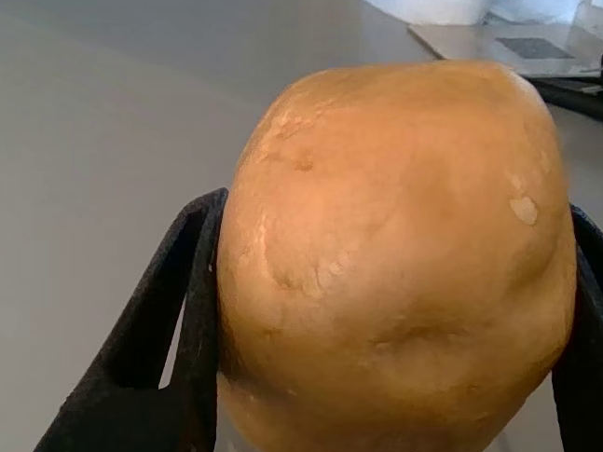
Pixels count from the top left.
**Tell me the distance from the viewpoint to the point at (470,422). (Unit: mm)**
About 94 mm

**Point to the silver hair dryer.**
Not in view

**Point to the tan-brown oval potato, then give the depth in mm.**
(393,272), 82 mm

